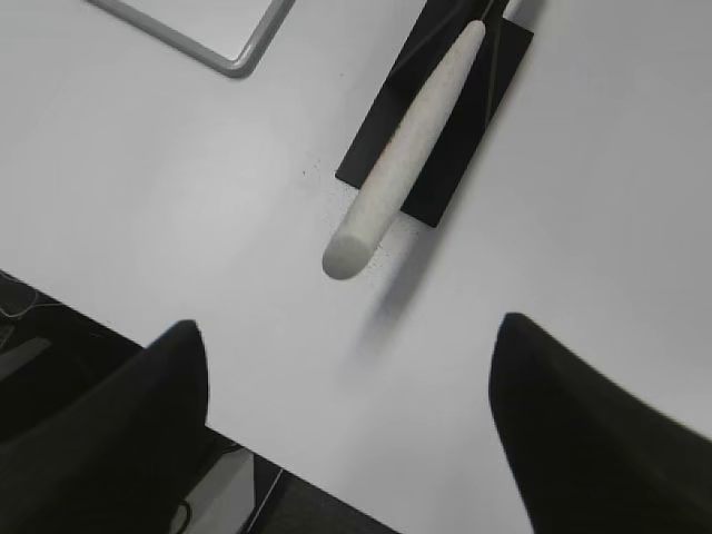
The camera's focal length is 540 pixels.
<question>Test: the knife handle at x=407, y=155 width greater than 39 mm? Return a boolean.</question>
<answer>false</answer>
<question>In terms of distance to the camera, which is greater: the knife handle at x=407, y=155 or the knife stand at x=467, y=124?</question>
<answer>I'd go with the knife stand.</answer>
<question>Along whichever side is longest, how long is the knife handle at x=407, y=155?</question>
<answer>It's about 135 mm long.</answer>
